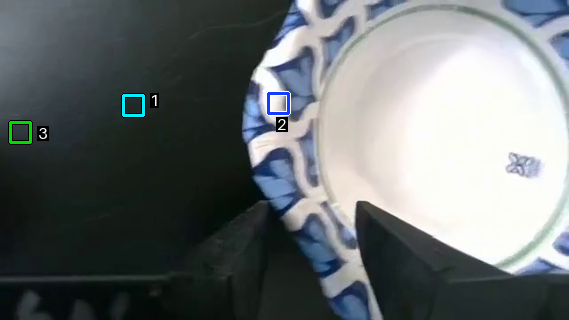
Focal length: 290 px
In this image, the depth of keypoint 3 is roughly 15 centimetres.
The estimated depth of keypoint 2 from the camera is 10 centimetres.
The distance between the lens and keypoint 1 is 15 centimetres.
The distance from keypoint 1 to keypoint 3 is 6 centimetres.
